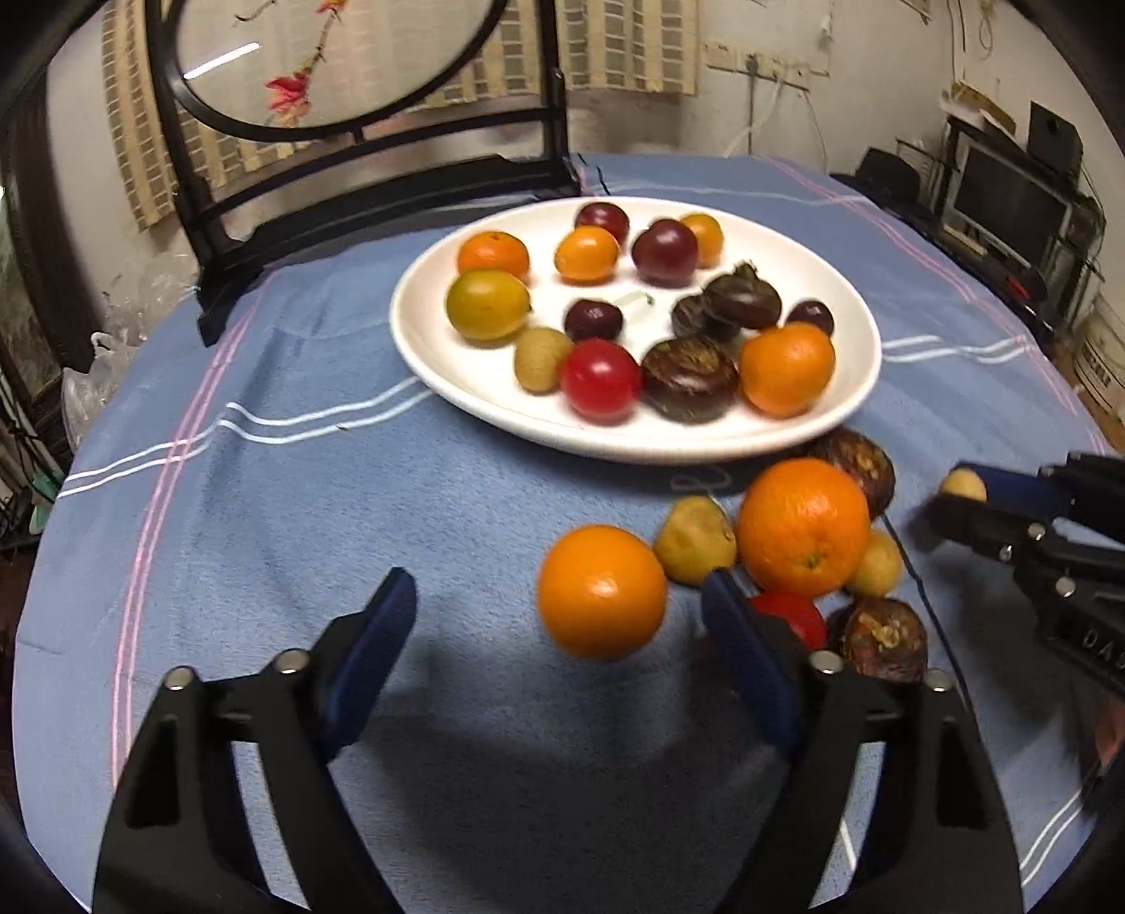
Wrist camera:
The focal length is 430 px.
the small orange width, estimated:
0.035 m
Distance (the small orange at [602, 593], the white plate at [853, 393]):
0.123 m
